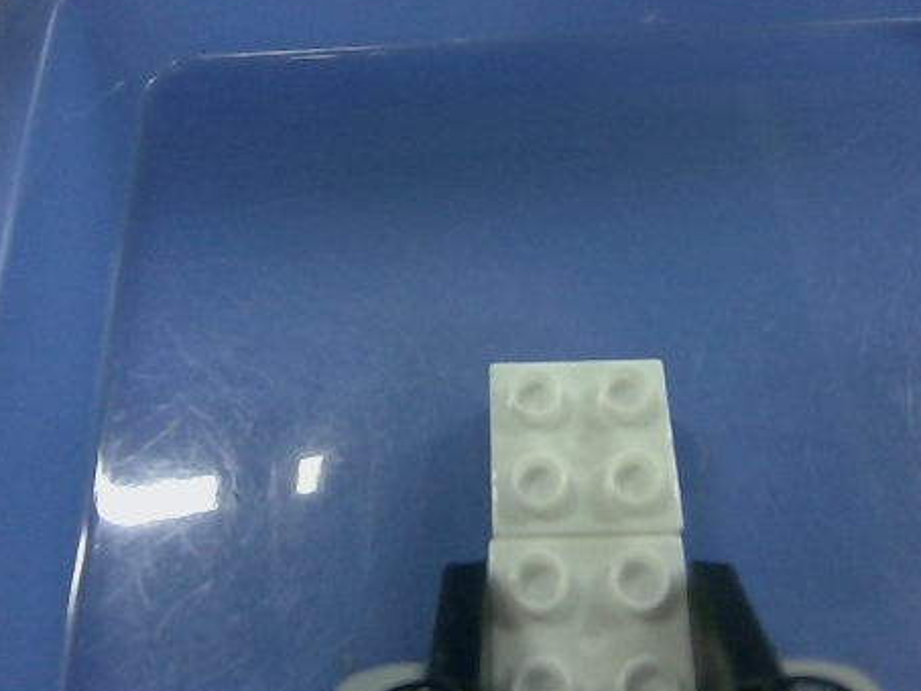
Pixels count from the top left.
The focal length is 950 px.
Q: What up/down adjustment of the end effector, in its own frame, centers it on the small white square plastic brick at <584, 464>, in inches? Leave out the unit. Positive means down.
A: -1.0
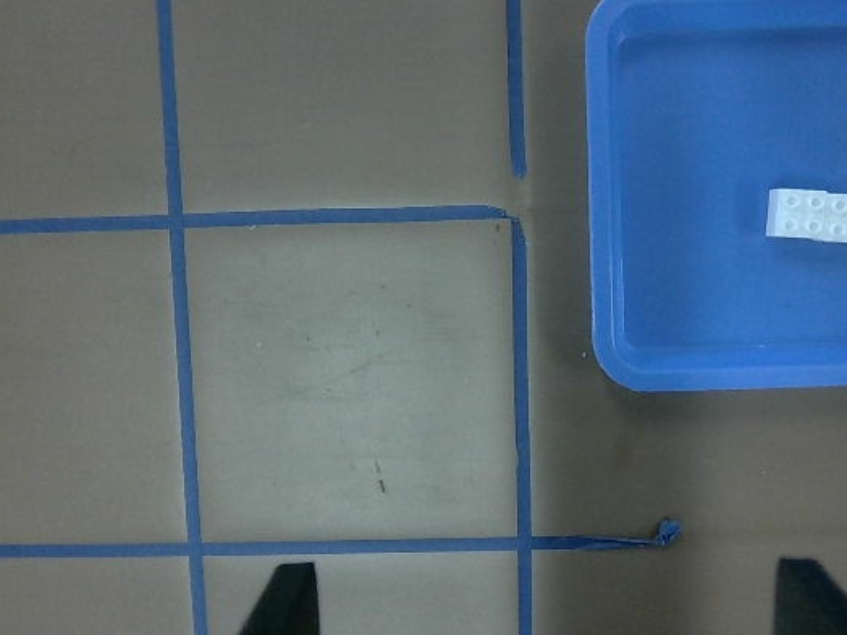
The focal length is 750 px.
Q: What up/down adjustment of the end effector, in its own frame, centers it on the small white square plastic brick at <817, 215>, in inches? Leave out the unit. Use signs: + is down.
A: -3.0
